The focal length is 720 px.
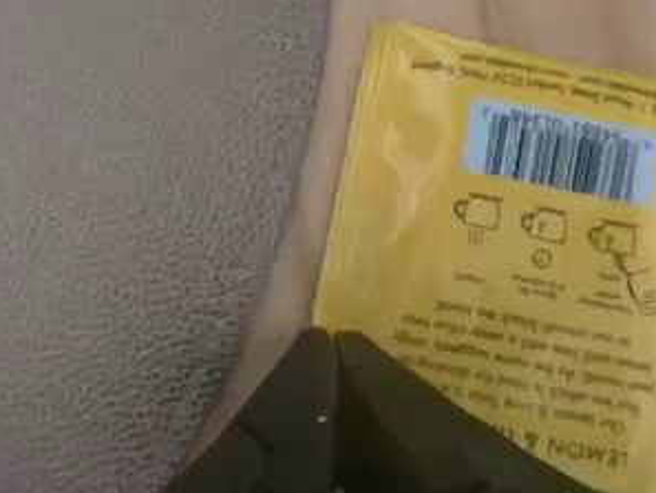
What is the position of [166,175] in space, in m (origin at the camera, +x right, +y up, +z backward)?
(-0.021, 0.009, -0.092)

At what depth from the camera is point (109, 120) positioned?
90 millimetres

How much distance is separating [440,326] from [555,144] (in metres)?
0.031

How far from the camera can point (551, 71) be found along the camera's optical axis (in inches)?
4.15

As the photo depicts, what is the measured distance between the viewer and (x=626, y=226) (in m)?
0.105

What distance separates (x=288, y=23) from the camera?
0.097 meters

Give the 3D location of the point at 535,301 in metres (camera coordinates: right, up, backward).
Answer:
(0.028, -0.008, -0.101)

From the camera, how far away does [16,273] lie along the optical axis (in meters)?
0.087

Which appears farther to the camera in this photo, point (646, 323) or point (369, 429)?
point (646, 323)

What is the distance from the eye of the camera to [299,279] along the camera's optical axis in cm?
9.7

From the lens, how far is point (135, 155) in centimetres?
9.1

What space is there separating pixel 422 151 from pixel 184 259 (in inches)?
1.42

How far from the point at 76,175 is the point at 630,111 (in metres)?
0.078

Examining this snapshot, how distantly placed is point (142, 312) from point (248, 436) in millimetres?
27

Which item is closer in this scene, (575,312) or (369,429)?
(369,429)

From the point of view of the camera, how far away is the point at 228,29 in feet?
0.311

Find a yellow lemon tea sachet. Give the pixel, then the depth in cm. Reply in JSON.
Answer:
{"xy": [537, 259], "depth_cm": 10.2}
